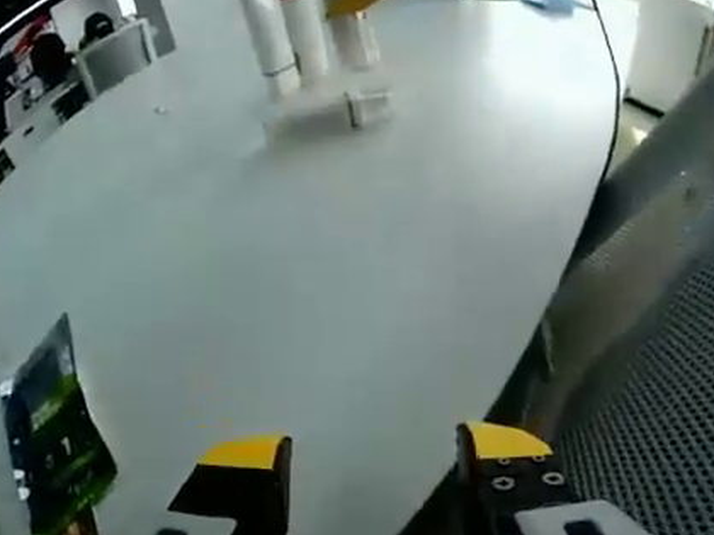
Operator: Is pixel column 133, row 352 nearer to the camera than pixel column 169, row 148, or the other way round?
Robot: pixel column 133, row 352
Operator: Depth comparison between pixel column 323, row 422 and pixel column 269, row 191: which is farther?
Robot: pixel column 269, row 191
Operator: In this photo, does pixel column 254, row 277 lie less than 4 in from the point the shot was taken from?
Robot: no
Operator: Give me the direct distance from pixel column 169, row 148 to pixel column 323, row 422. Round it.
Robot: ~14 in
